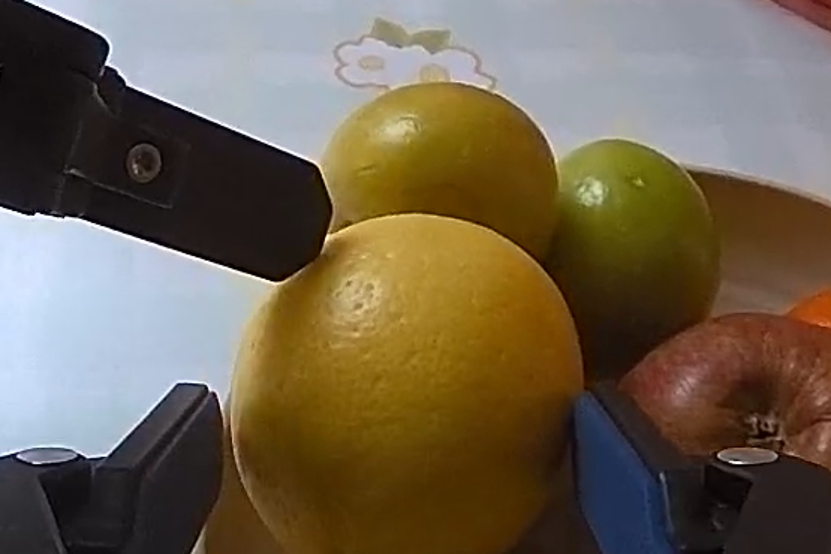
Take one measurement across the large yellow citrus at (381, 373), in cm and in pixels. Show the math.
Physical span ≈ 4.4 cm
Opposite edges: (292, 277), (526, 531)
Apparent span = √((526 - 292)² + (531 - 277)²) = 345 px
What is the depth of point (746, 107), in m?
0.327
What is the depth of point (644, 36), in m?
0.347
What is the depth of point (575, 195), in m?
0.229
